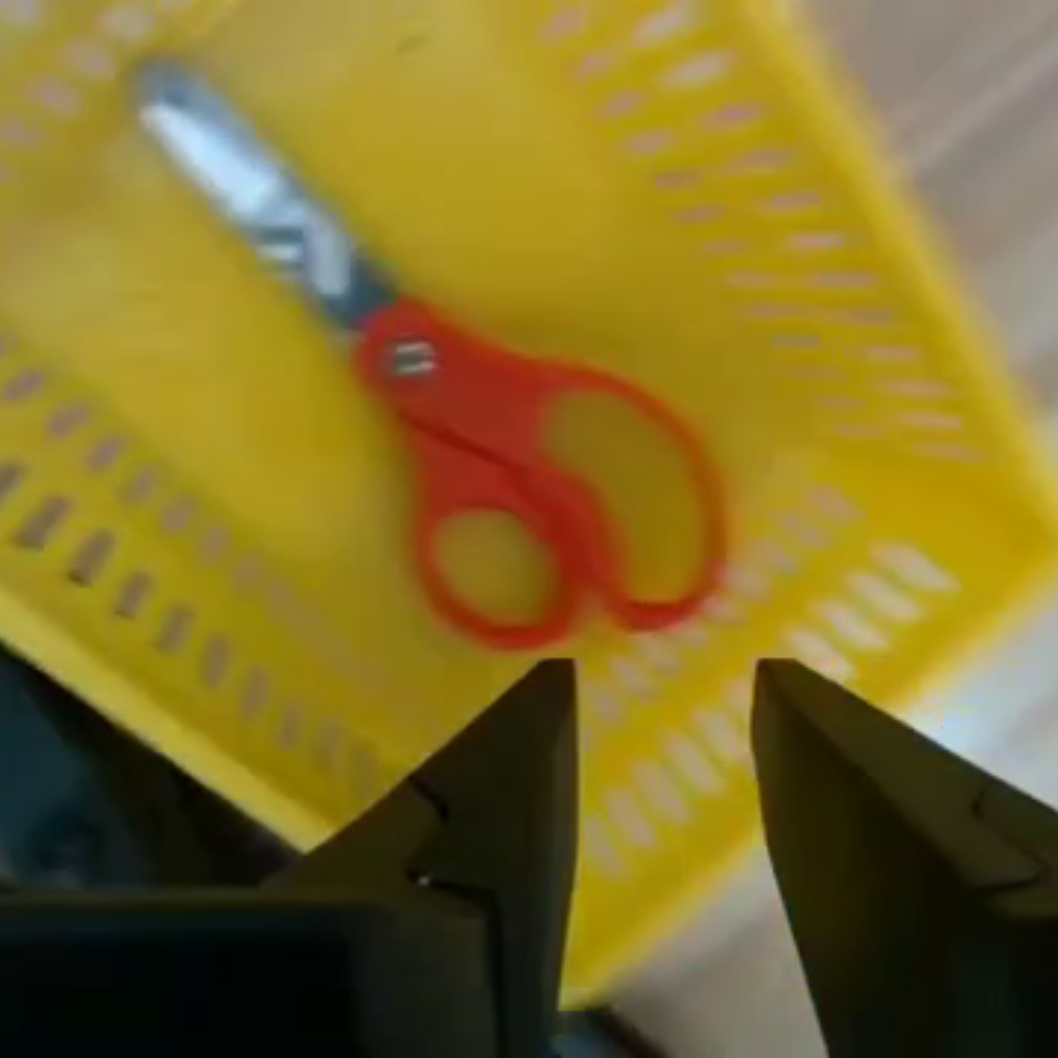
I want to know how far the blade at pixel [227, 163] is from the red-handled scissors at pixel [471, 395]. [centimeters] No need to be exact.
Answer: 5 centimeters
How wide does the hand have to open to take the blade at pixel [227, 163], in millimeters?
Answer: 13 millimeters
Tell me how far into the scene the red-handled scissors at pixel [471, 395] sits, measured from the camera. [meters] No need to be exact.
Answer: 0.16 meters
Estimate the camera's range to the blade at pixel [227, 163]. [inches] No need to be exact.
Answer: 6 inches
